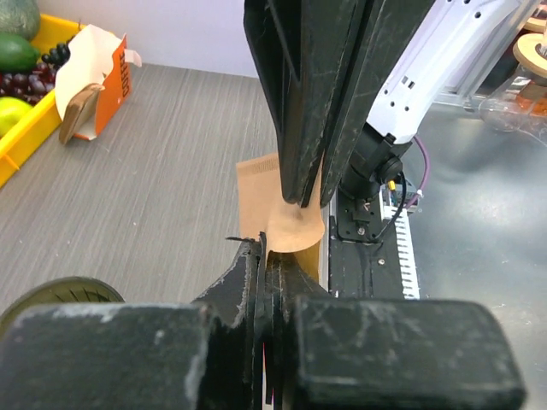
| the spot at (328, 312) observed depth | 3.5 cm. |
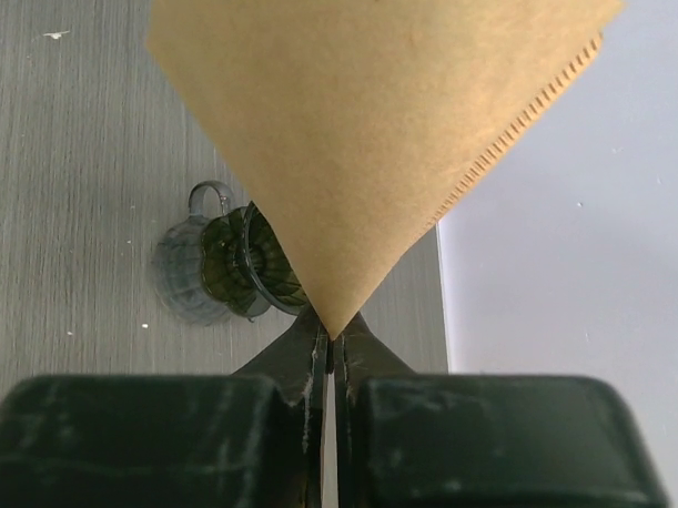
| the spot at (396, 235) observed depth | 10.3 cm. |
